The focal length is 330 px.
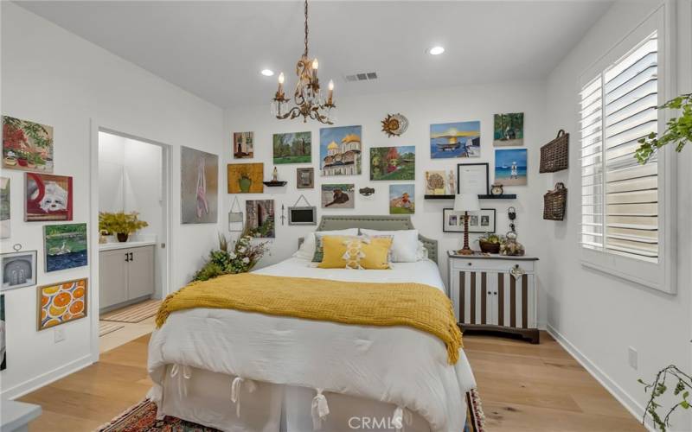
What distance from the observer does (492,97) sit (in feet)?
12.2

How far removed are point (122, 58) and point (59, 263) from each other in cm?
196

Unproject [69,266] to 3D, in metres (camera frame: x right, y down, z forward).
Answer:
(-2.23, 0.41, 2.65)

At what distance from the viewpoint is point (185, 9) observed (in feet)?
7.80

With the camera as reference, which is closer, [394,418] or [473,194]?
[394,418]

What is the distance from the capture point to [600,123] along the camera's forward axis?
2.44 metres

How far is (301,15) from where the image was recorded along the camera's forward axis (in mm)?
2441

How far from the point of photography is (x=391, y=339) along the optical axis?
1603 mm

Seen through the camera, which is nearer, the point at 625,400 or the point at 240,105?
the point at 625,400

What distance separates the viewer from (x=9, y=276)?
7.46 ft

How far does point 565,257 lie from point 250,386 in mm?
2985

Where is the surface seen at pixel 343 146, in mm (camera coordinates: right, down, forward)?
(-27, -881, 4152)

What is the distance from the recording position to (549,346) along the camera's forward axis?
122 inches

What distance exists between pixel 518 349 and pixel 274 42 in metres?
3.52

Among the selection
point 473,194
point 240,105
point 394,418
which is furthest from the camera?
point 240,105

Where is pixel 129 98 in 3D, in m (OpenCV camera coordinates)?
(-2.12, -1.16, 3.21)

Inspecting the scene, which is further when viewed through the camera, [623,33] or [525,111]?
[525,111]

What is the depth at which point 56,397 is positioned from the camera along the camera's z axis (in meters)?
2.27

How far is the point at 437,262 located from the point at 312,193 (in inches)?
69.7

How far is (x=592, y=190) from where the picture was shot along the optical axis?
8.40 ft

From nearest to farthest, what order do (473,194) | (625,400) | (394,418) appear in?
(394,418)
(625,400)
(473,194)

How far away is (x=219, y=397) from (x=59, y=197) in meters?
2.05

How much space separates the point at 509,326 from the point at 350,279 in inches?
71.8
